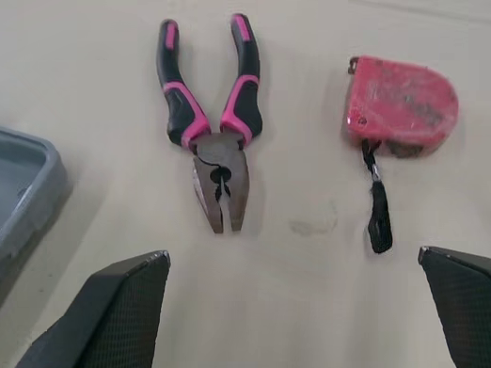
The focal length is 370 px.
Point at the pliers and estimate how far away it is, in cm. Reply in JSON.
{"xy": [218, 160], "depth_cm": 19.4}
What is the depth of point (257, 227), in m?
0.188
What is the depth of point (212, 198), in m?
0.184
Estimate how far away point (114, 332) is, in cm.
6.6
